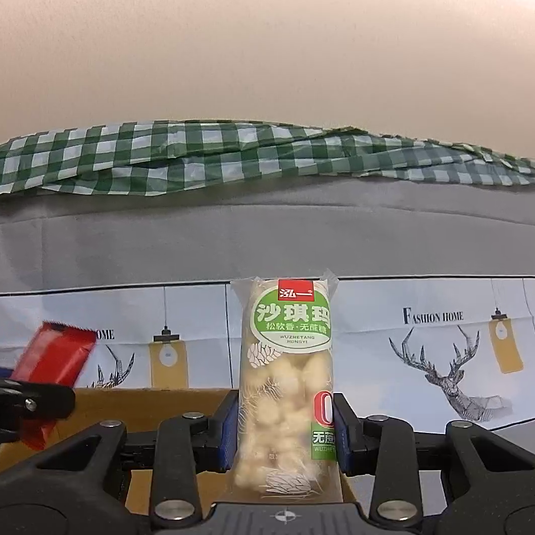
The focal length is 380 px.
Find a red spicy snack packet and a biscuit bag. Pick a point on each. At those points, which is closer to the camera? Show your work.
Red spicy snack packet: at (55, 357), depth ≈ 18.5 cm
Biscuit bag: at (285, 432), depth ≈ 12.5 cm
Compare the depths: 12.5 < 18.5
Closer to the camera: biscuit bag
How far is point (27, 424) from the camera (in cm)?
14.2
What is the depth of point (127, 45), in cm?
60.8
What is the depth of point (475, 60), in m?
0.756
